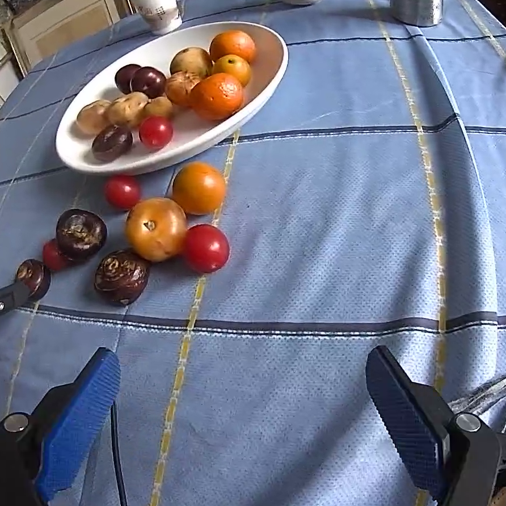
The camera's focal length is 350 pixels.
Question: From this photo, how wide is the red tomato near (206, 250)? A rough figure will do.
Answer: about 1 inch

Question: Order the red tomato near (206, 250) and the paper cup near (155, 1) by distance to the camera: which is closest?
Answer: the red tomato

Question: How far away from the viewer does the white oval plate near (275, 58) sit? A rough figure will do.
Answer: about 12 inches

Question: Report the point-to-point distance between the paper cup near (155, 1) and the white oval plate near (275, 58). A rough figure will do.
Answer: about 11 inches

